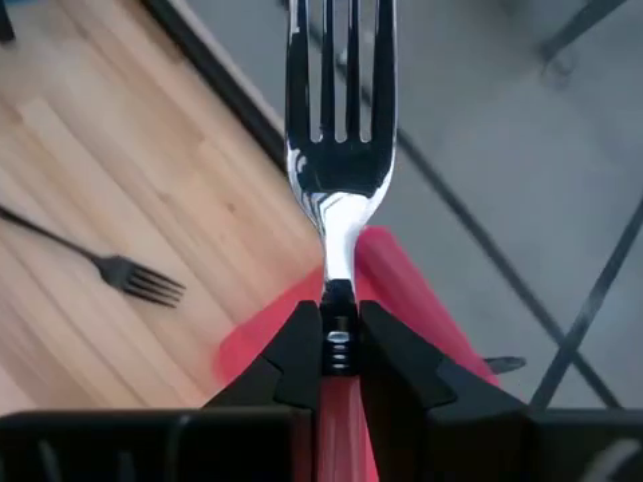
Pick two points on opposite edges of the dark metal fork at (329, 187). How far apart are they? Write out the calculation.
True span ~ 2.4 cm
Edge pixels: (292, 187), (386, 187)
Span in pixels = 386 - 292 = 94 px
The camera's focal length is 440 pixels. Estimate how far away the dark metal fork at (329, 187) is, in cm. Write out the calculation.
Depth = focal length * true span / span in pixels = 440 * 2.4 / 94 = 11.2 cm
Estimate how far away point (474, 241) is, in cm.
165.1
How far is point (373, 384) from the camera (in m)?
0.087
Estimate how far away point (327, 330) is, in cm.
9.6
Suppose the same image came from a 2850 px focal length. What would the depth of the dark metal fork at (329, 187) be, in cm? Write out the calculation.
Depth = focal length * true span / span in pixels = 2850 * 2.4 / 94 = 72.8 cm
